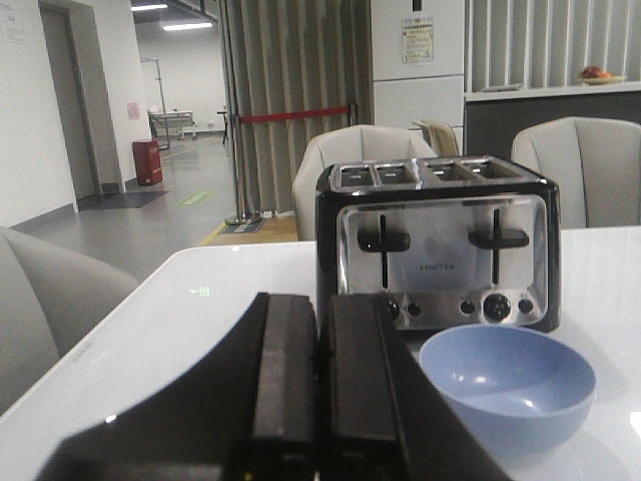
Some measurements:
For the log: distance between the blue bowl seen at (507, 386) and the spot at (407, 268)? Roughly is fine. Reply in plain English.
The blue bowl seen at (507, 386) and the spot at (407, 268) are 15 centimeters apart.

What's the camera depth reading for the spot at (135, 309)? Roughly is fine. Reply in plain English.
The camera is separated from the spot at (135, 309) by 70 centimeters.

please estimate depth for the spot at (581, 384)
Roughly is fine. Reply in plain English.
The distance from the camera to the spot at (581, 384) comes out to 39 centimeters.

